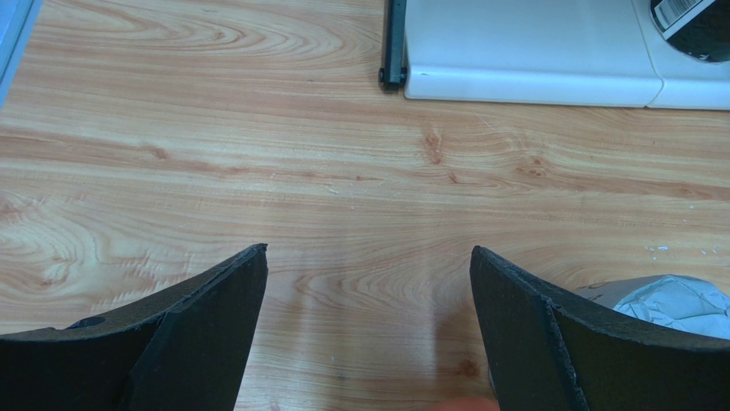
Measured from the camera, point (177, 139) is 27.8 centimetres away.
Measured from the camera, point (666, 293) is 17.1 centimetres away.
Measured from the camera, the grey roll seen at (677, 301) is 16.9 centimetres away.
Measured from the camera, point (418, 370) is 25.2 centimetres away.
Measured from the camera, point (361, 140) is 29.9 centimetres away.
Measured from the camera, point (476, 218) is 29.2 centimetres away.
